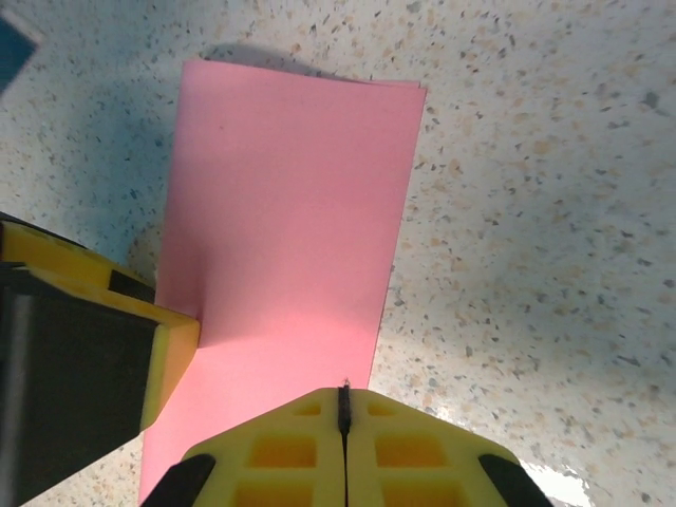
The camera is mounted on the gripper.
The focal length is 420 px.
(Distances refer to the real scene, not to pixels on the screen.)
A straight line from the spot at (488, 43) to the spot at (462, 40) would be 0.8 cm long.
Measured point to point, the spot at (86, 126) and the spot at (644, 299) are 23.1 cm apart.
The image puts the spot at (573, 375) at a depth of 11.7 cm.
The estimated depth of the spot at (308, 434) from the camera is 7.0 cm.
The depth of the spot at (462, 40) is 12.3 cm.
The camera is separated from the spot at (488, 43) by 12.0 cm.
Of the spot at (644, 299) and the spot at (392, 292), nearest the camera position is the spot at (644, 299).
